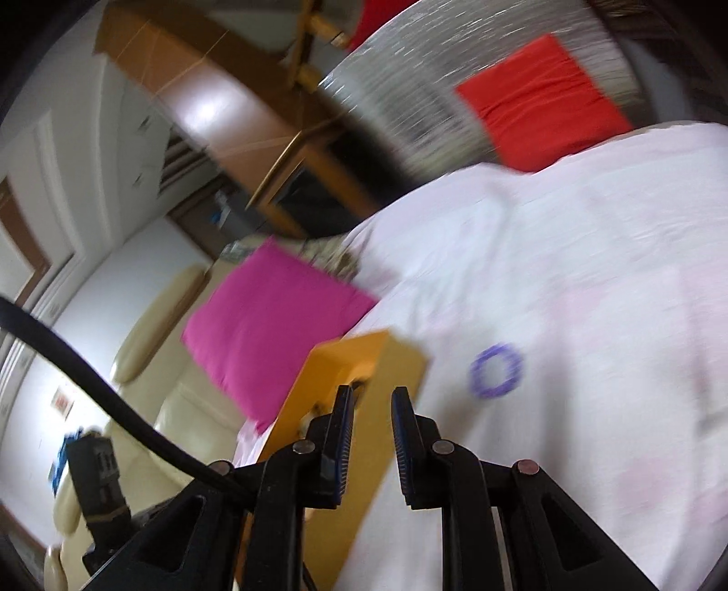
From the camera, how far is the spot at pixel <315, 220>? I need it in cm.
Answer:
103.2
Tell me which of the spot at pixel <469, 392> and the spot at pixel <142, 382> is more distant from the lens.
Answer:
spot at pixel <142, 382>
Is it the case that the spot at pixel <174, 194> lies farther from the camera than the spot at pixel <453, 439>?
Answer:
Yes
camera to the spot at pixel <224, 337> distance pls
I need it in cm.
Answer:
55.0
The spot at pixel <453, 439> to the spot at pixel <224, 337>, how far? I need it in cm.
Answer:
51.0
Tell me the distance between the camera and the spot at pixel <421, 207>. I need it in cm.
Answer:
58.5
